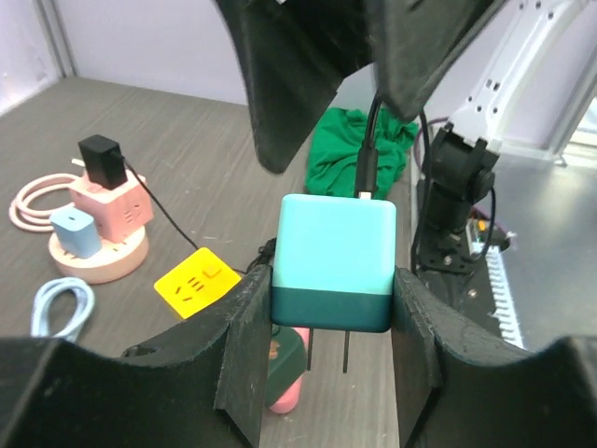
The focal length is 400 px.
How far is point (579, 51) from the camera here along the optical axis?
67.5 cm

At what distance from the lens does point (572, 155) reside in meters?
0.776

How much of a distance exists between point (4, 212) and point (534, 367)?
655 millimetres

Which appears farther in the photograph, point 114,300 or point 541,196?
point 541,196

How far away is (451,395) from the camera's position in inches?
2.40

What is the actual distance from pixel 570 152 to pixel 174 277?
0.814 m

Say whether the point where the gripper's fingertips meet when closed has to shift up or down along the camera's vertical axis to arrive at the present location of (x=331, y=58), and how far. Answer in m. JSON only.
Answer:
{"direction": "up", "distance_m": 0.106}

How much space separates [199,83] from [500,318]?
705mm

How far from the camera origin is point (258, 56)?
18.4cm

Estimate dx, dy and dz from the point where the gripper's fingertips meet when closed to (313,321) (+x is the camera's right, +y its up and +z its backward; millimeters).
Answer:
(-6, -13, 17)

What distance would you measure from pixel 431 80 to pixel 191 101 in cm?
77.5

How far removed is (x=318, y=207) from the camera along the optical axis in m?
0.136

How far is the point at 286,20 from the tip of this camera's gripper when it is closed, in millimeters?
128

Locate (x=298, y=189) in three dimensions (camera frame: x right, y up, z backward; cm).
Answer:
(0.2, 5.3, -62.9)

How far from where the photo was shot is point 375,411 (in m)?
0.378

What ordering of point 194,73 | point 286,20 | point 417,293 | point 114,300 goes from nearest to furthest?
point 417,293 < point 286,20 < point 114,300 < point 194,73

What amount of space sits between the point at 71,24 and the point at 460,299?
0.876 m

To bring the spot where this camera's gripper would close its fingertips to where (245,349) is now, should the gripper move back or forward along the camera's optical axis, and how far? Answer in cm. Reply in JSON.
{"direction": "back", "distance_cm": 4.8}

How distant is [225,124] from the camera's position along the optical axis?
76.5cm

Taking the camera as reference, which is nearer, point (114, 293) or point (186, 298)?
point (186, 298)

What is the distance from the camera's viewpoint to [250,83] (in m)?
0.183

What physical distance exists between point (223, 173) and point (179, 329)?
0.576m

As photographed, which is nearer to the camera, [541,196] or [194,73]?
[541,196]

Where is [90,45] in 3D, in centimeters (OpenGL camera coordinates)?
(-41.4, 35.9, -84.6)

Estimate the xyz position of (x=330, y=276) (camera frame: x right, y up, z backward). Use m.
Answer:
(0.011, -0.017, -0.132)

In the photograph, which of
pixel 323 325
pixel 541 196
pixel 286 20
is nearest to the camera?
pixel 323 325

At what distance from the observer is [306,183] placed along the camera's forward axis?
2.027 ft
